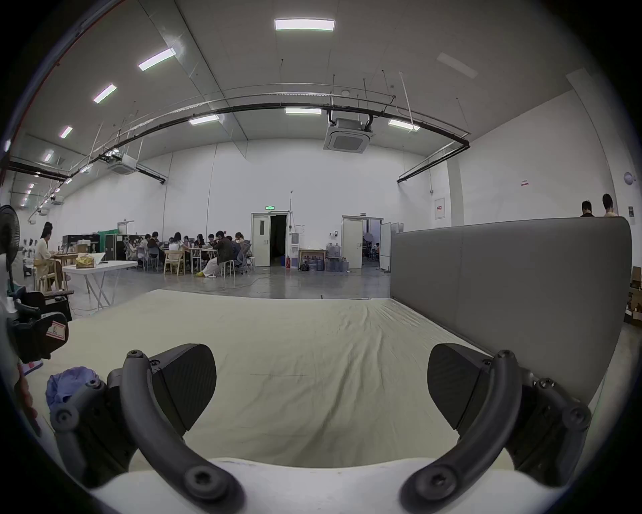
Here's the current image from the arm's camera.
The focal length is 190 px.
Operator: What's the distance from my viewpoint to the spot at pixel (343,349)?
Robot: Roughly 0.67 metres
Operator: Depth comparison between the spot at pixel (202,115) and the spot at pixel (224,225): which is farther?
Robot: The spot at pixel (224,225)
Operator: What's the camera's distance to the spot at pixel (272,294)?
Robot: Roughly 3.44 metres
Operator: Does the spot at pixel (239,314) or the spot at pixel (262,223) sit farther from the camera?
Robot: The spot at pixel (262,223)
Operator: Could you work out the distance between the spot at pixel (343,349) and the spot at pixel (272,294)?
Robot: Roughly 2.96 metres
